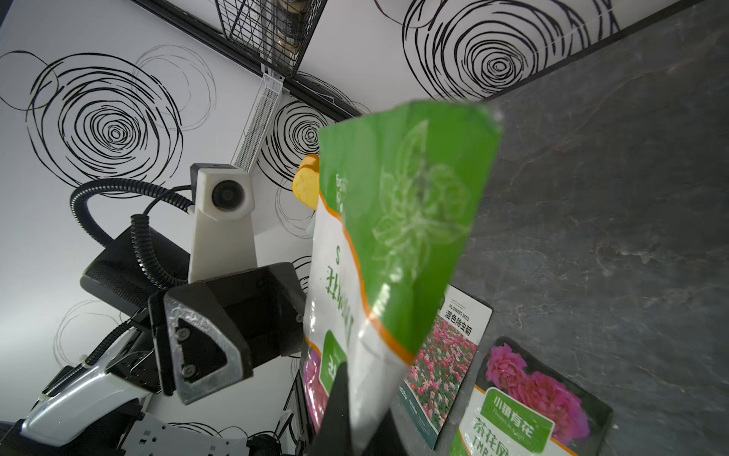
Q: Find the distance between the surface at <199, 28> and the camera. Answer in meters. Digits only.
A: 0.66
Q: how far is it the surface at <199, 28> to the surface at <551, 352>
Answer in meters. Digits only.
A: 0.93
Q: How far does the surface at <243, 295> lie from the point of view of this shot? Answer in meters. Digits only.
A: 0.19
